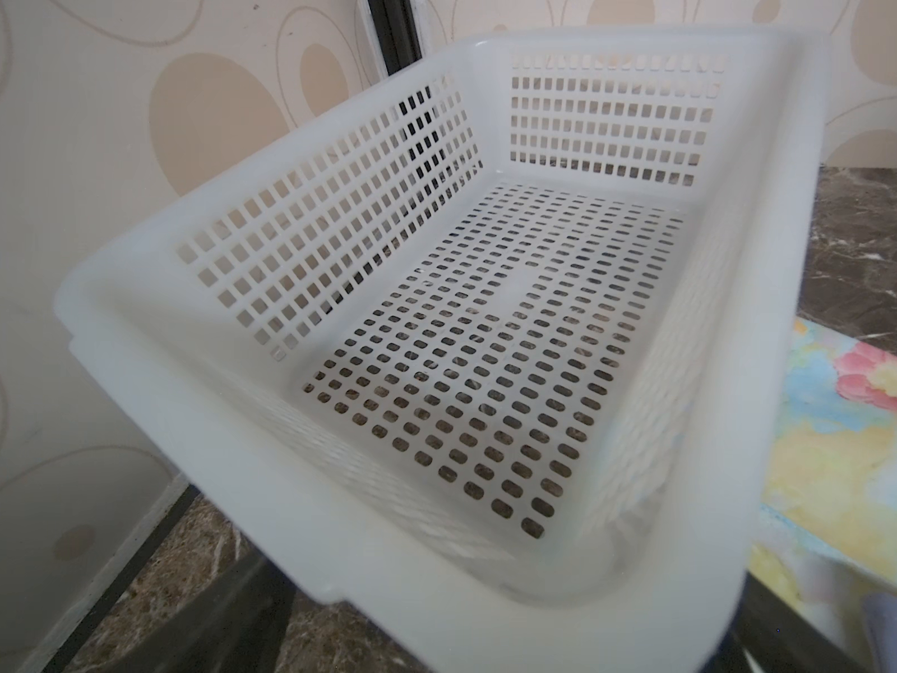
Q: From this vantage point, how far off is the white perforated plastic basket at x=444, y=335? Answer in inches. Digits only.
A: 9.7
Q: left or right for the white perforated plastic basket
A: left
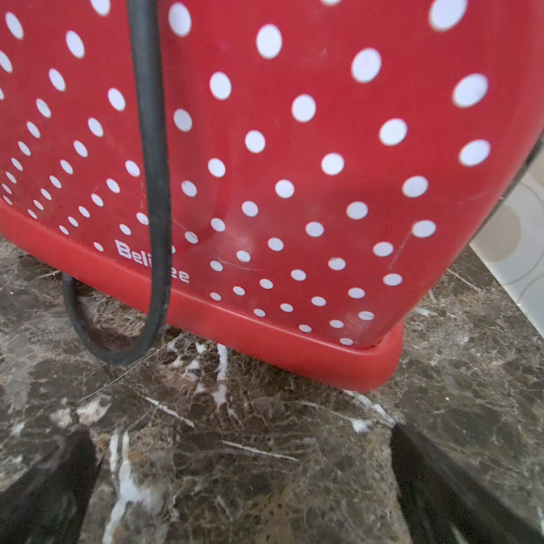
Q: From this vantage point, how far off is the red dotted toaster? Answer in inches. Digits only.
A: 3.1
Q: left or right for the red dotted toaster
A: right
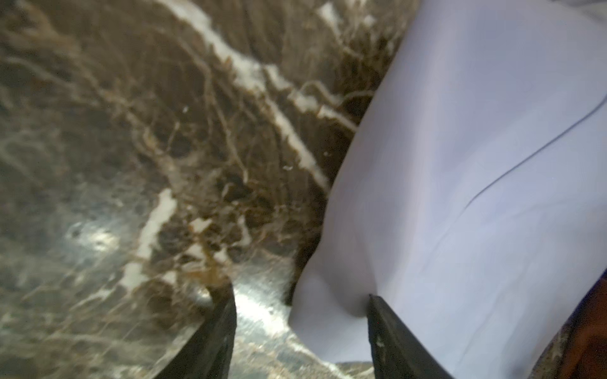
Q: From this vantage point, how far off is the cloth at x=464, y=228? Answer in inches. Digits only.
A: 4.7
Q: left or right for the cloth at x=464, y=228
A: right
